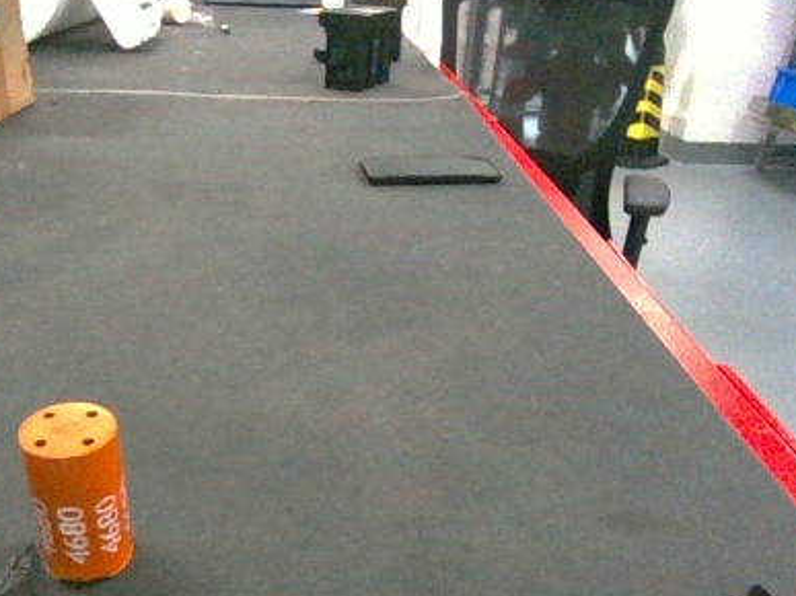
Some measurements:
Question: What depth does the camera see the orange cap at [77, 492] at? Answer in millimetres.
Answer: 373

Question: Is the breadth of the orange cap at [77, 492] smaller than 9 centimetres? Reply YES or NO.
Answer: YES

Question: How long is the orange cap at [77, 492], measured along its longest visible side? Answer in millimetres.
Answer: 88

